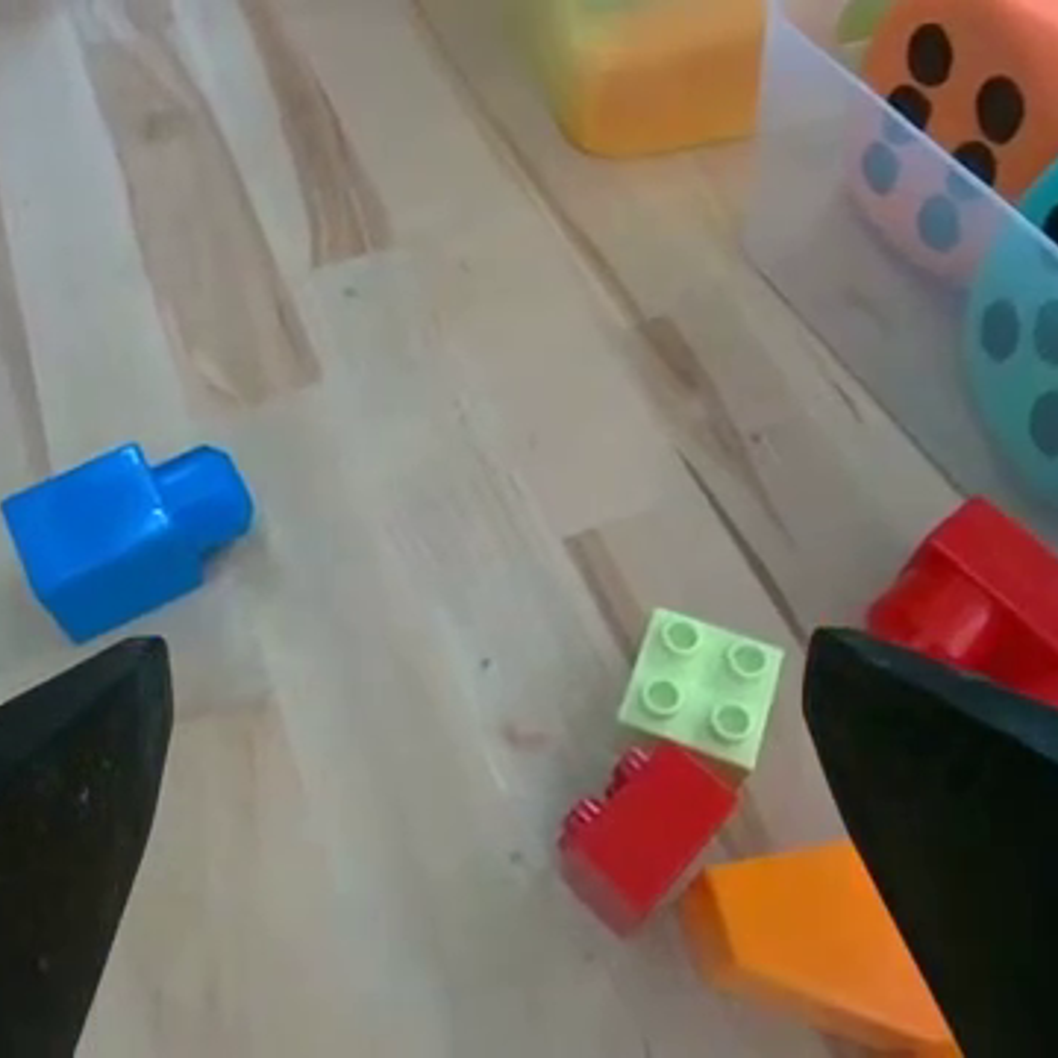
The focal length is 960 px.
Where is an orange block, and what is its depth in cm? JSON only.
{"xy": [794, 938], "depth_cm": 18.2}
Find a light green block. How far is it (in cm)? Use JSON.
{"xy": [703, 680], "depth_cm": 22.2}
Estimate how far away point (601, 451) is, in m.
0.281
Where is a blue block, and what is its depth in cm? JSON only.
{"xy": [121, 524], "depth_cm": 23.8}
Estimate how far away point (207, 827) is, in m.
0.229
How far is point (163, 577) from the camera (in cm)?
25.1
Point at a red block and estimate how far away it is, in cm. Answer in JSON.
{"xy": [639, 833], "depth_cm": 19.3}
